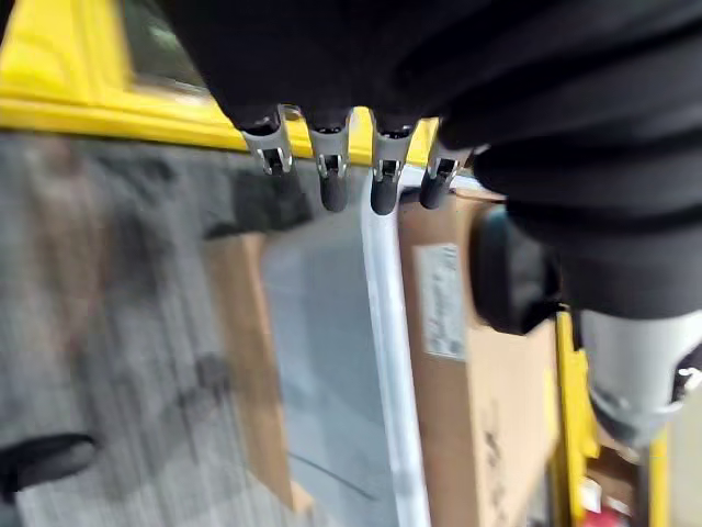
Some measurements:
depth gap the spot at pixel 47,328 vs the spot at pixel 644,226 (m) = 0.376
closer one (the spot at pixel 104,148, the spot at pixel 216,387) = spot at pixel 104,148
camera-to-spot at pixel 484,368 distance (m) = 0.334
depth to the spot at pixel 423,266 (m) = 0.327
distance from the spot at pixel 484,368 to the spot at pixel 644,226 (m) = 0.256
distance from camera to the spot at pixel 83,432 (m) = 0.525
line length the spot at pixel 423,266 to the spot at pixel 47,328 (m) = 0.523
